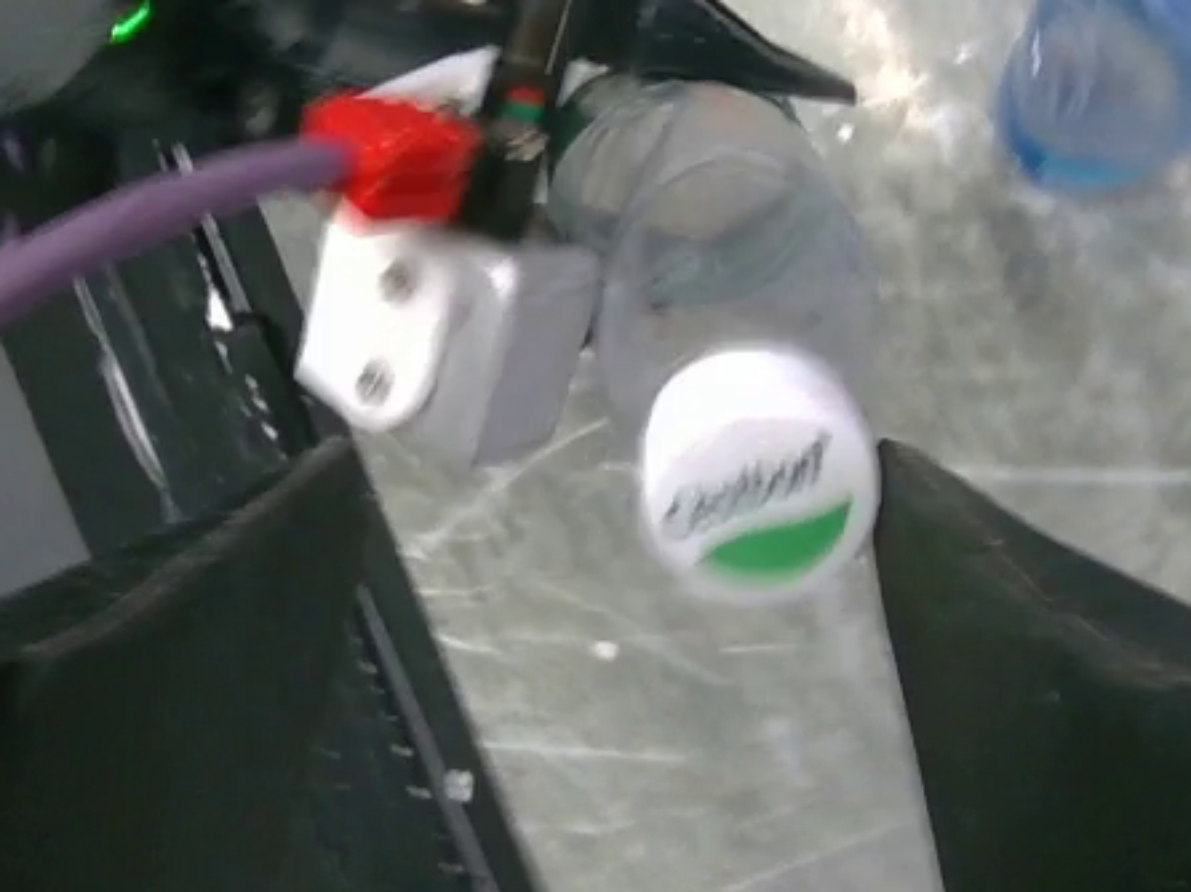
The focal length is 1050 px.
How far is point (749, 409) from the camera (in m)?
0.132
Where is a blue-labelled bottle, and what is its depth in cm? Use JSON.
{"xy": [1168, 33], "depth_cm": 22.3}
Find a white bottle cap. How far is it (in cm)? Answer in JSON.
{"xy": [757, 500], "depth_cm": 13.5}
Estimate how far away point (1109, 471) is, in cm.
41.5
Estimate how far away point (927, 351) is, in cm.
42.7
